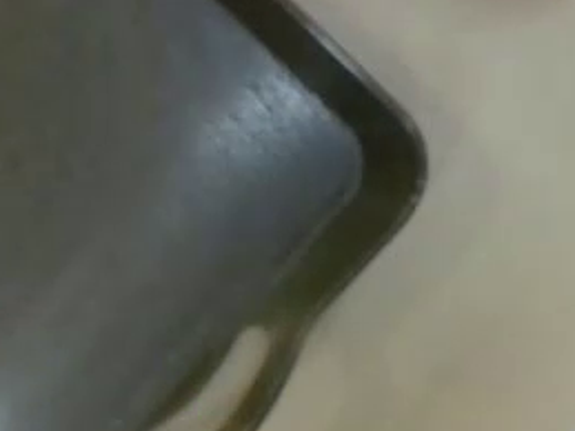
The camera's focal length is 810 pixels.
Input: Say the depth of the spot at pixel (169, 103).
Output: The spot at pixel (169, 103) sits about 31.7 cm away.
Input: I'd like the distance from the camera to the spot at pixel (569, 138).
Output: It's 30.5 cm away.
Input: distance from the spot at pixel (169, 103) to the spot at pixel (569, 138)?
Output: 16.0 cm or so.
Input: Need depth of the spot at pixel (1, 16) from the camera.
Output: It's 30.6 cm away.
